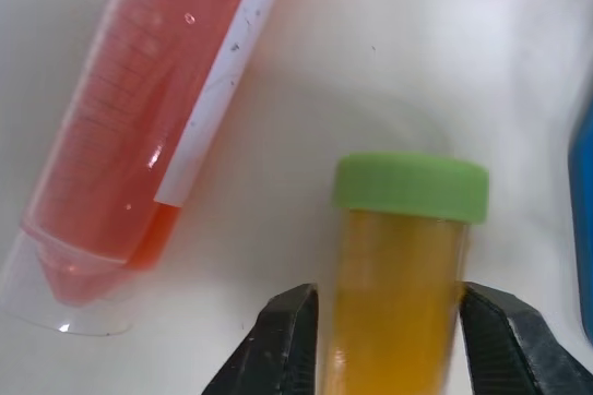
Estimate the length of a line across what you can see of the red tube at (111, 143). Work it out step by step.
Physical span: about 3.1 cm
Opposite edges: (63, 122), (195, 179)
Apparent span = sqrt((195 - 63)^2 + (179 - 122)^2) = 144 px
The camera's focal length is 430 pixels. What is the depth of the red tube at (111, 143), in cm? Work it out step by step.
Distance from the camera = focal length * physical span / apparent span = 430 * 3.1 / 144 = 9.3 cm
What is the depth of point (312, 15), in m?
0.104
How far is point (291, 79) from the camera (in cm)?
10.4
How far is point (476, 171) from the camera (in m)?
0.100
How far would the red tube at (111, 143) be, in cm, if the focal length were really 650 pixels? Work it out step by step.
Distance from the camera = focal length * physical span / apparent span = 650 * 3.1 / 144 = 14.0 cm
